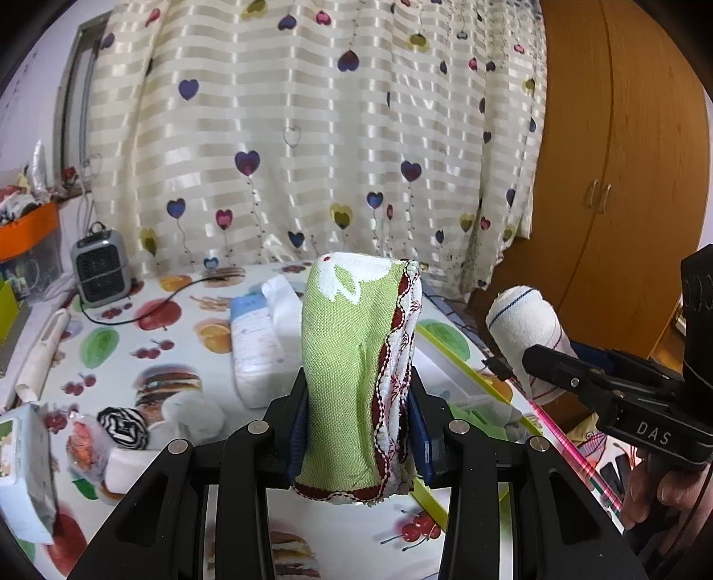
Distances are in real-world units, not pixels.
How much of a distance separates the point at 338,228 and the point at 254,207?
9.40 inches

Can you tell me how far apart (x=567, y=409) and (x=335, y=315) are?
1109mm

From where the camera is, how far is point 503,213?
829 millimetres

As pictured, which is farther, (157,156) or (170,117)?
(157,156)

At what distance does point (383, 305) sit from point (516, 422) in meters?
0.24

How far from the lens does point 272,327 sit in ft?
0.92

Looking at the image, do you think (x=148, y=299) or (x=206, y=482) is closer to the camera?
(x=206, y=482)

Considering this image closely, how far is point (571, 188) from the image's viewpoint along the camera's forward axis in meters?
0.66

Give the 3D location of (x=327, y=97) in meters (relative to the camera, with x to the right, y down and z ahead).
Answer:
(-0.067, -0.487, 0.518)

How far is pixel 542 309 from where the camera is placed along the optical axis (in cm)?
14.5

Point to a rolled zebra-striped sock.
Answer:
(122, 426)

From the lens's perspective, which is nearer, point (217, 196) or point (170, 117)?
point (170, 117)

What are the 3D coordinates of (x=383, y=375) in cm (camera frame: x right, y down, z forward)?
(1.0, 2.6, 9.5)

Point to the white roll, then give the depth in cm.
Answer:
(528, 330), 14.3 cm

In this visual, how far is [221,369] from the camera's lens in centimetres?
31.0

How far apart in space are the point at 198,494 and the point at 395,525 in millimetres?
204

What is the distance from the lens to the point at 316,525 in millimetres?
175

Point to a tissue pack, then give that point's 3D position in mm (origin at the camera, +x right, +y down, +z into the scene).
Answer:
(256,343), at (-100, 41, 263)

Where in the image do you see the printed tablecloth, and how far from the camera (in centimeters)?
[156, 339], 32.7 centimeters

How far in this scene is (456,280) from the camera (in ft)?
3.45

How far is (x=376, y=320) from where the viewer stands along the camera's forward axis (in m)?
0.11
